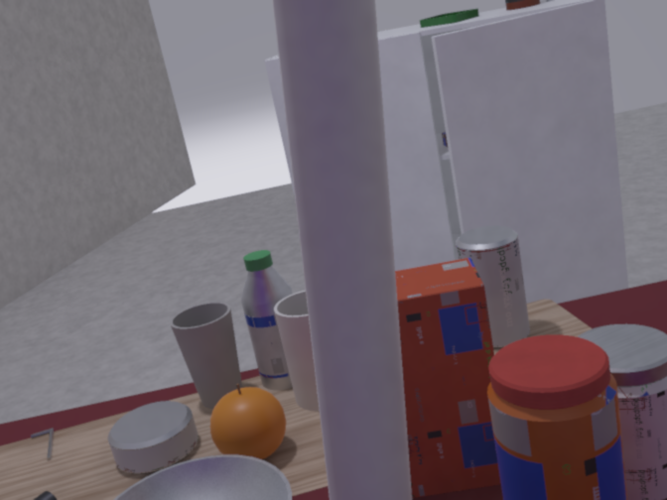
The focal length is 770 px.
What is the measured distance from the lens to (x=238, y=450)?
2.288ft

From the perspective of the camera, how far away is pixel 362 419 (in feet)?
1.13

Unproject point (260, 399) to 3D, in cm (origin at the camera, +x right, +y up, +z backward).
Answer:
(-6.7, -13.8, -71.1)

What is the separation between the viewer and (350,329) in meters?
0.33

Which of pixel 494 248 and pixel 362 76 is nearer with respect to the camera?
pixel 362 76

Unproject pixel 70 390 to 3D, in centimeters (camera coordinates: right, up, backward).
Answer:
(-95.0, -50.8, -278.1)

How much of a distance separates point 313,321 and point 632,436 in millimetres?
321

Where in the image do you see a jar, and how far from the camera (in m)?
[556, 421], 0.461 m

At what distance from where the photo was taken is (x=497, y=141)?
57.02 inches

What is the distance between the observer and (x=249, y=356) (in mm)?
2757

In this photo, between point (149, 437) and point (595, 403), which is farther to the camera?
point (149, 437)

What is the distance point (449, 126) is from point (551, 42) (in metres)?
0.24

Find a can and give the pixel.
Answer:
(153, 437)

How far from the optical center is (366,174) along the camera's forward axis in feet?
1.02

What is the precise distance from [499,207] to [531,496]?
1043 mm

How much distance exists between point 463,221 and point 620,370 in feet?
3.10

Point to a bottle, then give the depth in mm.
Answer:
(263, 318), 824 mm

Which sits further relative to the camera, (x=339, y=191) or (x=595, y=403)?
(x=595, y=403)

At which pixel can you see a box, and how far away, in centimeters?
(447, 377), 59.5 centimeters

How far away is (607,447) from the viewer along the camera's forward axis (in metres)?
0.47

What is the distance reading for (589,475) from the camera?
1.552 feet
